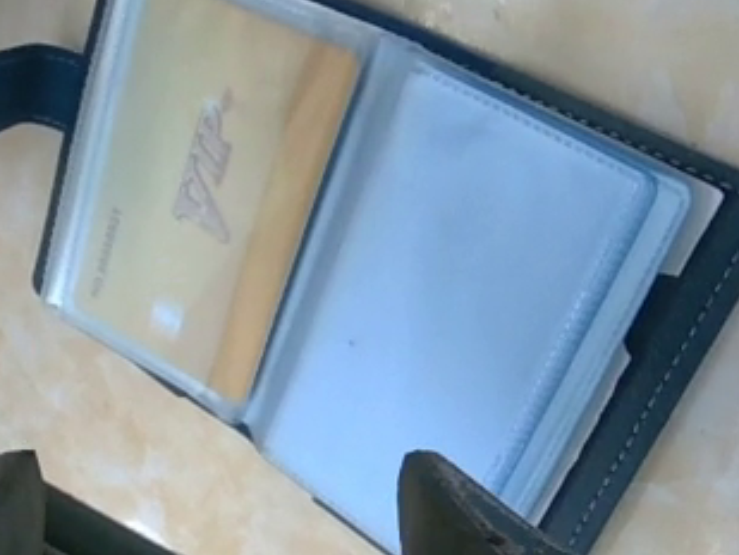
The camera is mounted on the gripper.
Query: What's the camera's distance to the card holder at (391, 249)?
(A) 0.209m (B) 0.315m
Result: (A)
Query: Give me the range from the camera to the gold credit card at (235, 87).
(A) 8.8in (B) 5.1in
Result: (A)
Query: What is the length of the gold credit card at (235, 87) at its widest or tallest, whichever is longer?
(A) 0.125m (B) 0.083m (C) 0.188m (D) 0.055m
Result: (B)
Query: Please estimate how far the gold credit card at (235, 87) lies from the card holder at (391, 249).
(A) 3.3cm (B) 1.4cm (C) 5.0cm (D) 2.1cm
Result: (C)
